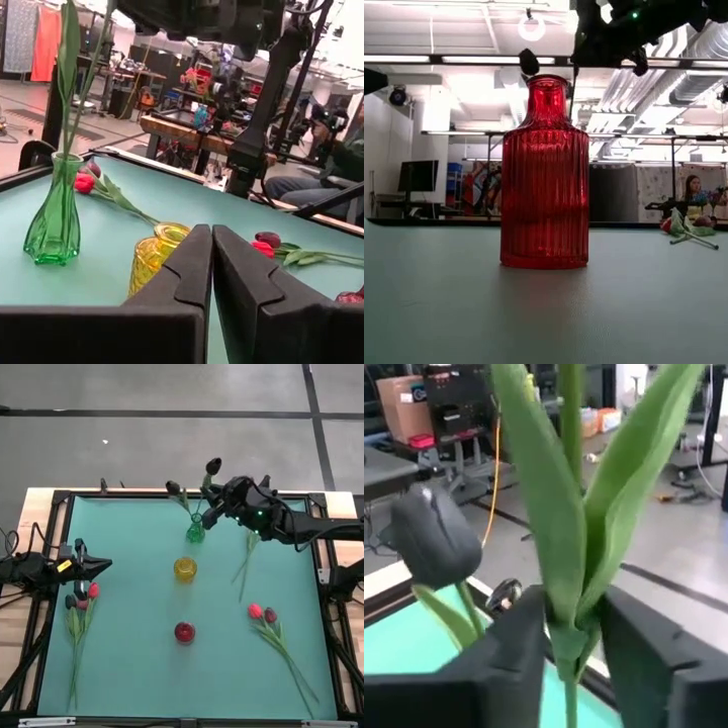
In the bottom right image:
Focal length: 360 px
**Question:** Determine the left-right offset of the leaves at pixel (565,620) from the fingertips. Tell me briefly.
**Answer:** Measured left/right from the fingertips, the leaves at pixel (565,620) sits 0.5 centimeters left.

